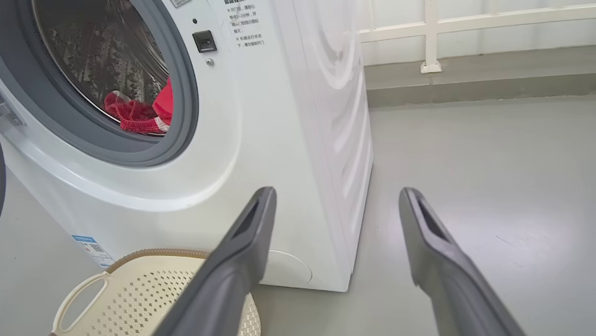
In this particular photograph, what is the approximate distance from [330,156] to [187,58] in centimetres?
22.2

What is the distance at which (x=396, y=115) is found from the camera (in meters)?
1.020

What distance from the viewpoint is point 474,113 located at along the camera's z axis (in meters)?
0.918

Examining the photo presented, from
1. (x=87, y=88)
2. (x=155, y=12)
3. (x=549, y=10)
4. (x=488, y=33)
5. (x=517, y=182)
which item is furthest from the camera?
(x=488, y=33)

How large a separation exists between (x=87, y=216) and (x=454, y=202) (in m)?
0.751

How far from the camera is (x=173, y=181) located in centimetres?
51.1

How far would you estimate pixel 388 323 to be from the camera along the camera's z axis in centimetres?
51.1

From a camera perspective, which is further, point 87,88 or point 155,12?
point 87,88

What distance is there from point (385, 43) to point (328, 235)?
2.976 feet

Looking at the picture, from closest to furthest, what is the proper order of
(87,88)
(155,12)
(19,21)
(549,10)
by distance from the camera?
(155,12), (19,21), (87,88), (549,10)

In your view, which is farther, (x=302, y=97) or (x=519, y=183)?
(x=519, y=183)

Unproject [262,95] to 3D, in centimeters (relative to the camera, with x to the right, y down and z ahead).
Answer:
(-3.9, -7.9, 34.0)

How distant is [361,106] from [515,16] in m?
0.681

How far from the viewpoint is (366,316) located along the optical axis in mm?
529

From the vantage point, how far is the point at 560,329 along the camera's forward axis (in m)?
0.429

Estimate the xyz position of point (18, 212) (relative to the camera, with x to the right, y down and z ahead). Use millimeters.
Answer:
(-967, 153, 1145)

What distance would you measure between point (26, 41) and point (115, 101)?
15.2 cm

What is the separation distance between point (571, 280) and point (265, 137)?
1.807 ft

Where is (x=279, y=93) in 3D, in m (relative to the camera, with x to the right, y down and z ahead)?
(-0.020, -0.080, 0.333)

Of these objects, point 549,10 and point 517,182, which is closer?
point 517,182

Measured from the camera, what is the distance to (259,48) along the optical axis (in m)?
0.308

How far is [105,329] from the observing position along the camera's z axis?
0.570 m

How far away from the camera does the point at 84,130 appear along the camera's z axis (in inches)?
20.53
